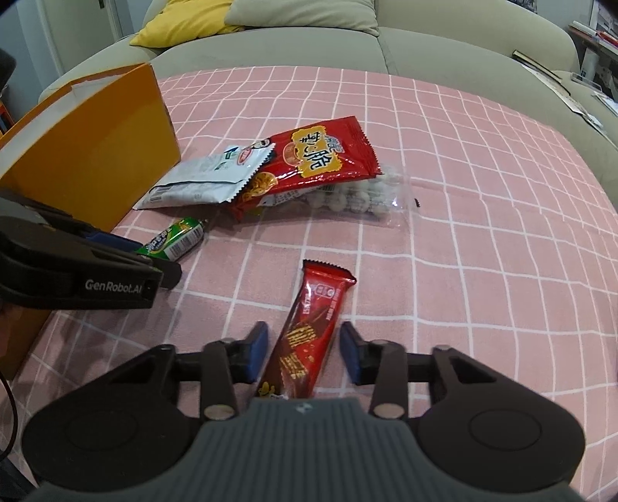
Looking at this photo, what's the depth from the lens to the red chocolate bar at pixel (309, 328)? 14 cm
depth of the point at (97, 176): 19 cm
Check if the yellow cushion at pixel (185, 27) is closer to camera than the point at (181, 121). No
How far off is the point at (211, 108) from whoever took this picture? 34 cm
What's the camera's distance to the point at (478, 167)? 25 cm
